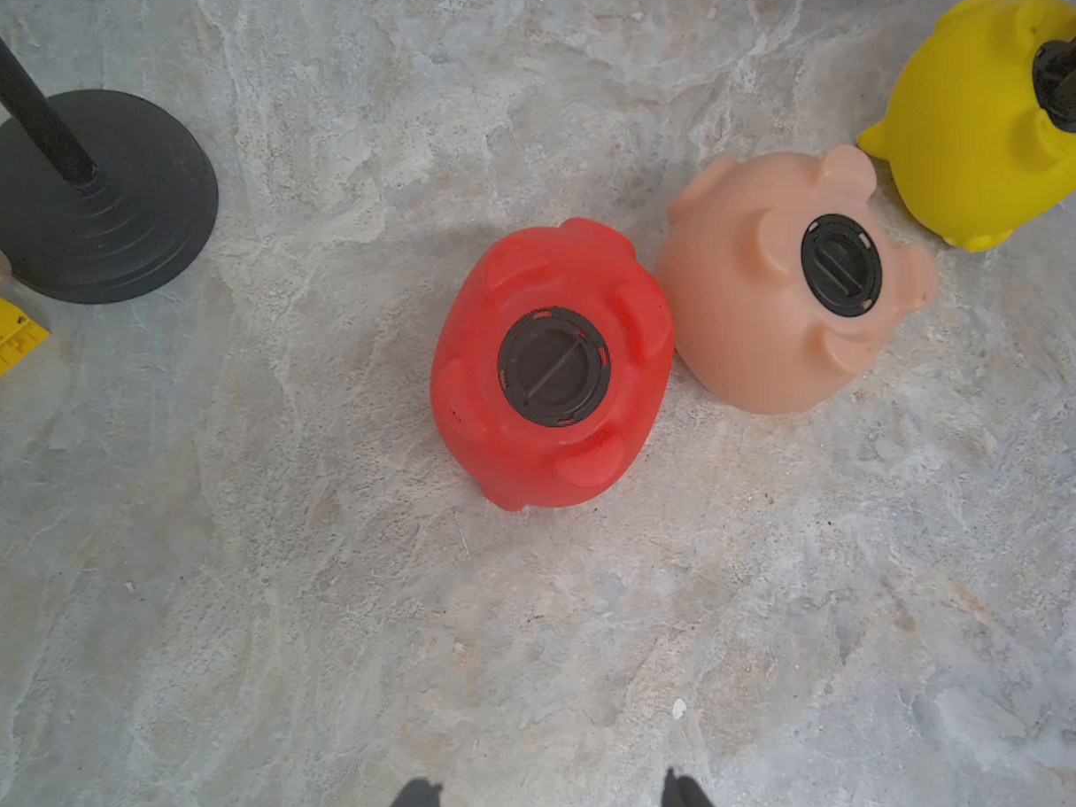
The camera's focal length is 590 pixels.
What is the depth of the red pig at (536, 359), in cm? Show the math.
Real size ~ 9.4 cm
Endpoints: (445, 323), (659, 409)
Size in pixels = sqrt((659 - 445)**2 + (409 - 323)**2) = 231 px
Distance from the camera = focal length * real size / size in pixels = 590 * 9.4 / 231 = 24.0 cm
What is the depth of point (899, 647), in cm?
31.4
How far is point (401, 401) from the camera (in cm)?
31.0
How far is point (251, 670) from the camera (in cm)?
27.1
